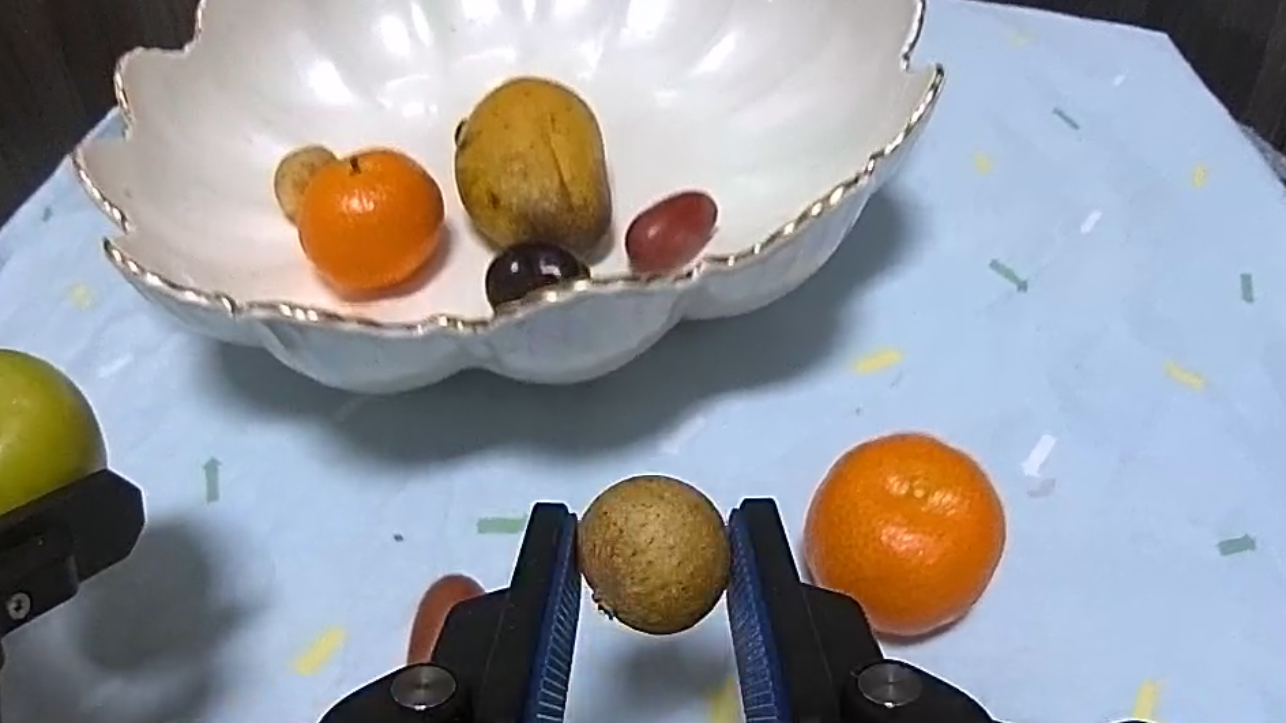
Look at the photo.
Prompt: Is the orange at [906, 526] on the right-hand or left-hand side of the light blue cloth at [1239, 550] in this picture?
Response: left

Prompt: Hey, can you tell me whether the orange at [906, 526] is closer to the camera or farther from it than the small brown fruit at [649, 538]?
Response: farther

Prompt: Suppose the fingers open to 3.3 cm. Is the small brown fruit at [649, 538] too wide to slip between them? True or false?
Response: false

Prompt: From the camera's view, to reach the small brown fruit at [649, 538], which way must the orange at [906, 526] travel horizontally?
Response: left

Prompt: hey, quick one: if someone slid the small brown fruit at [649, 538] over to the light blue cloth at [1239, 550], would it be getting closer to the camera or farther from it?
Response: farther

